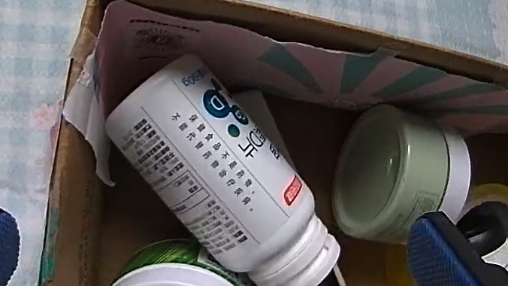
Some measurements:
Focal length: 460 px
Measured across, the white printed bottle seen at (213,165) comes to 47 mm.
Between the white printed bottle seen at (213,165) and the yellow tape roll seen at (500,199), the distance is 188 mm.
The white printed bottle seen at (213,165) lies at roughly 169 mm from the camera.
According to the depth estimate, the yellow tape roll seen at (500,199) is 234 mm from the camera.
